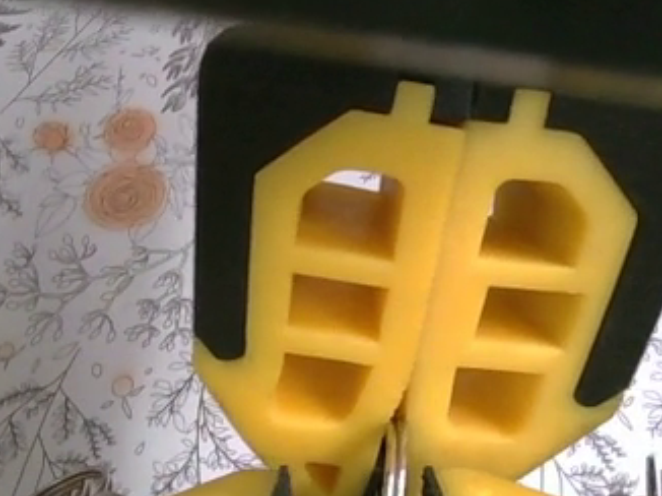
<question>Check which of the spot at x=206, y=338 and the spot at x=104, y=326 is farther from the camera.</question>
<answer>Looks like the spot at x=104, y=326.</answer>
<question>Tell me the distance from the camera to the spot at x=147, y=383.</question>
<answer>Looks like 33.3 cm.</answer>
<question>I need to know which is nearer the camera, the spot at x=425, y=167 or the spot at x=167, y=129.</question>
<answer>It's the spot at x=425, y=167.</answer>
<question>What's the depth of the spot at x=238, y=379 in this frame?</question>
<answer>Somewhere near 9.5 cm.</answer>
